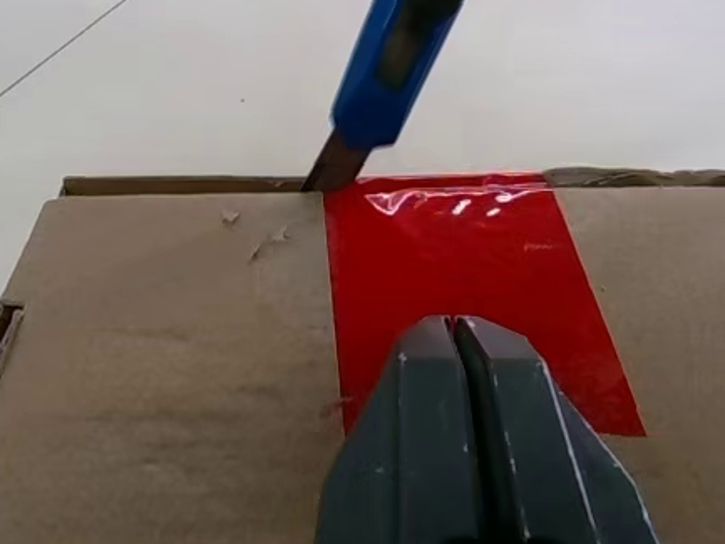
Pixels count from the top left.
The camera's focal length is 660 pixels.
Operator: Say which is more distant from the camera: the surface at (329, 434) or the surface at (462, 379).
Robot: surface at (329, 434)
Operator: How far into the scene is the red tape @ (479, 278), counting from the camera? Give it in centimetres. If it isn't there, say "absent".
Robot: 11.6
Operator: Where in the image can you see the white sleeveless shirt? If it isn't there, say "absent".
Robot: absent
